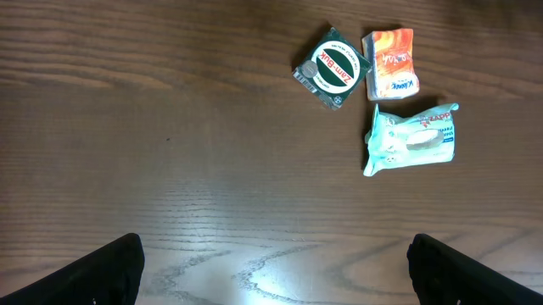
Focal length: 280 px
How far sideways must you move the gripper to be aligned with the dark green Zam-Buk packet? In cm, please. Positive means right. 6.2
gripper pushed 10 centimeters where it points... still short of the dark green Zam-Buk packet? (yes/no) Yes
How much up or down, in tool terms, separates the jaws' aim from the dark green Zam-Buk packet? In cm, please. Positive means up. 2.0
